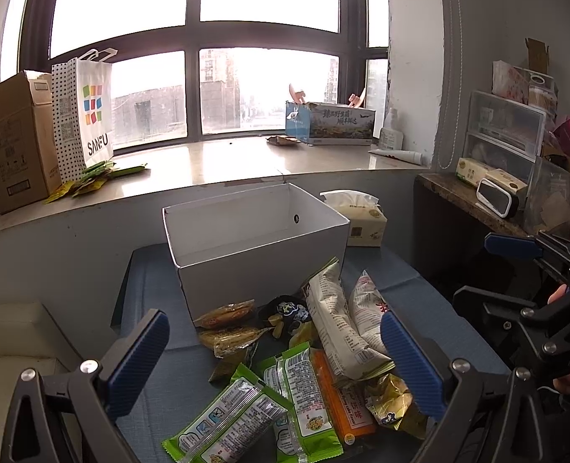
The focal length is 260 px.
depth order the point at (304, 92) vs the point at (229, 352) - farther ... the point at (304, 92)
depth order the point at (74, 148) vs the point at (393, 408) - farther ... the point at (74, 148)
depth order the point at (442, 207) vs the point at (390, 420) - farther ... the point at (442, 207)
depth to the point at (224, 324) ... 0.325 m
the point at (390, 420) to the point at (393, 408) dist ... 0.014 m
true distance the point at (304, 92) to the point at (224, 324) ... 0.978 m
